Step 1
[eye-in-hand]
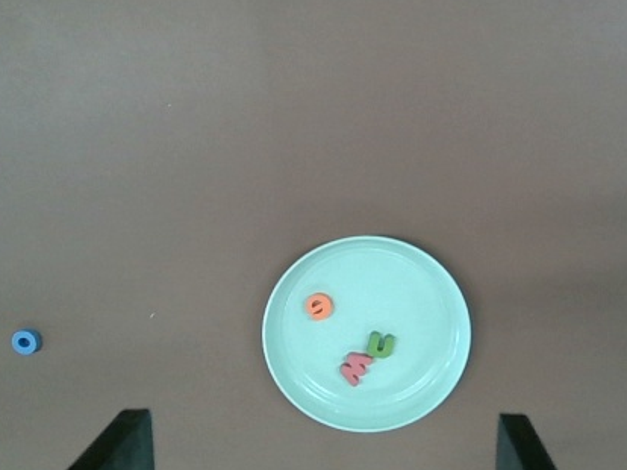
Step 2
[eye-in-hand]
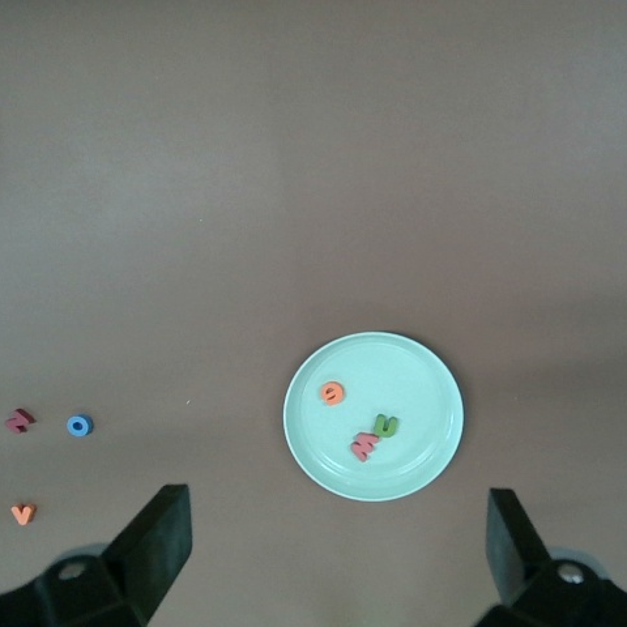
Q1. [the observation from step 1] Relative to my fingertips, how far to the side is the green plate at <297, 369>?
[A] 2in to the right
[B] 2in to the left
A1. B

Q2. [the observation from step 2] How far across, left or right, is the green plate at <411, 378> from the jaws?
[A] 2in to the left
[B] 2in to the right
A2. B

